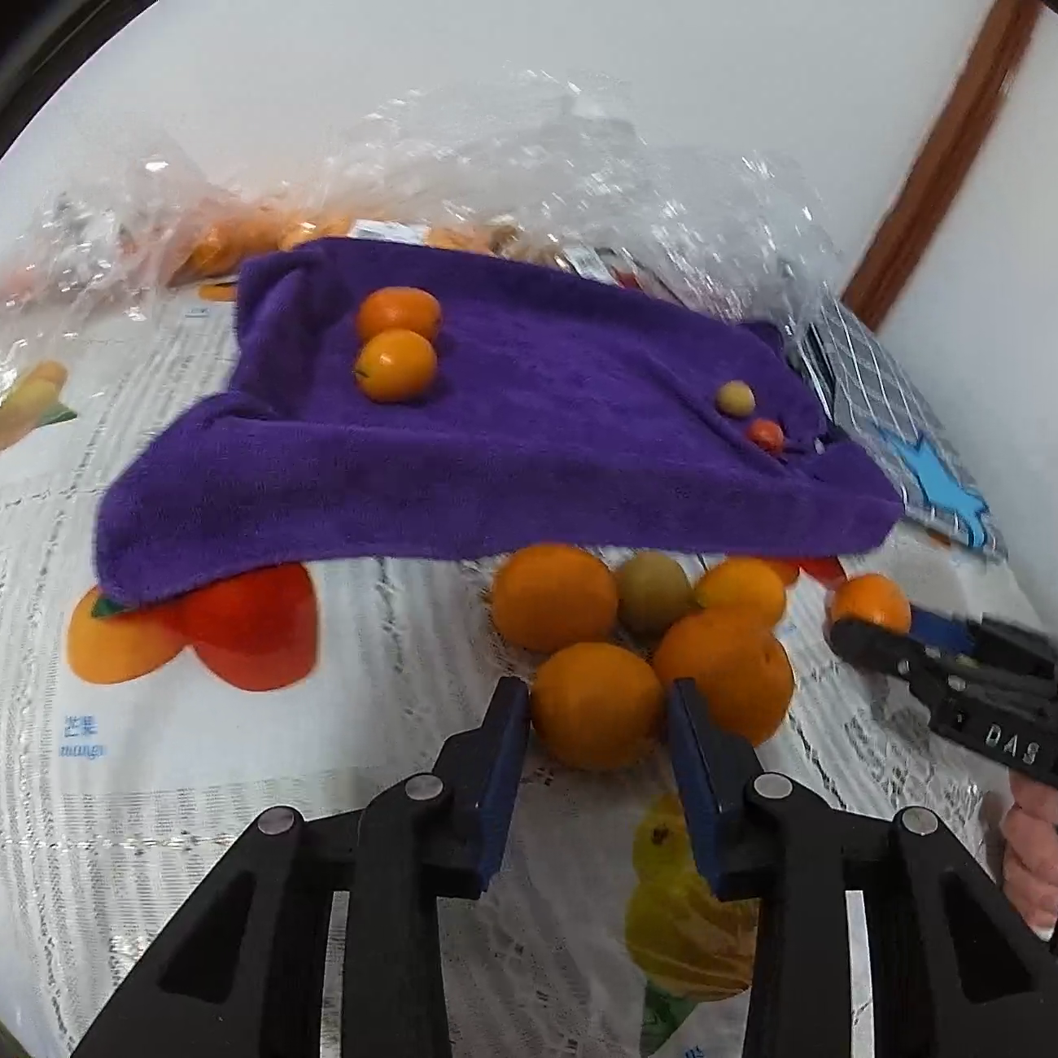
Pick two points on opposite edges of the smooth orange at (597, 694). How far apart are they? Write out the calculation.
True size ~ 3.2 cm
Edges: (597, 642), (597, 770)
Size in the image = 770 - 642 = 128 px
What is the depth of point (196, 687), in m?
0.094
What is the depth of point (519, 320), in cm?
28.9
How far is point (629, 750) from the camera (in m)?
0.114
